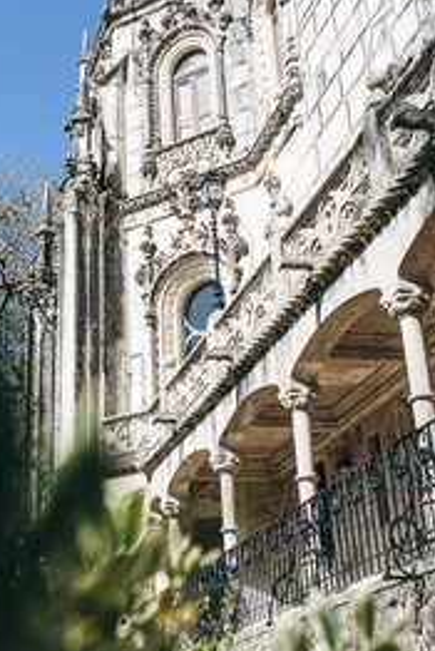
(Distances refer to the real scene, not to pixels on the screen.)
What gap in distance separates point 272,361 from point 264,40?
13.2 metres

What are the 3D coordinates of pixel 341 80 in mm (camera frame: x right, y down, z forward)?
(2302, -4500, 17858)

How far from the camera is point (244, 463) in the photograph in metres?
18.4

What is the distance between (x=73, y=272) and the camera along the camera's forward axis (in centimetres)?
2446

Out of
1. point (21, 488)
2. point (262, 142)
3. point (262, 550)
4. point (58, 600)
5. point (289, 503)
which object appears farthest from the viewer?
point (262, 142)

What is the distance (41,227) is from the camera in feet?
92.5

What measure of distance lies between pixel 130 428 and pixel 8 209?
33.6ft

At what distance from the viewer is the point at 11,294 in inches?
1079

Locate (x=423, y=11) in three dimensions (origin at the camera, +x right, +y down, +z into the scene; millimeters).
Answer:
(3099, -4685, 14372)

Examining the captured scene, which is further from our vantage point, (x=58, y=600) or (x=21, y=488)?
(x=58, y=600)

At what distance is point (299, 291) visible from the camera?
12045 mm

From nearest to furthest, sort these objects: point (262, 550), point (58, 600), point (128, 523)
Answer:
point (58, 600) → point (128, 523) → point (262, 550)

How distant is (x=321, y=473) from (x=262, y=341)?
5.12 m

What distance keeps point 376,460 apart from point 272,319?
3.23 metres

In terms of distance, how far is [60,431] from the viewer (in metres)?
23.1

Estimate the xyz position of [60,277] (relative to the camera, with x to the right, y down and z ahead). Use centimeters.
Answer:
(-406, -127, 2562)

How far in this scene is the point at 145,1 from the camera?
27594 mm

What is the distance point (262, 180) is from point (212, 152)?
224 cm

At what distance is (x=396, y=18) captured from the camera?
15405 millimetres

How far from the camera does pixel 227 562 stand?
14766 mm

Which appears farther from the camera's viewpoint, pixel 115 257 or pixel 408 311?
pixel 115 257

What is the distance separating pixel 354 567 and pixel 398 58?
25.0ft

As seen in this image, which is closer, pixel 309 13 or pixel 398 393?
pixel 398 393
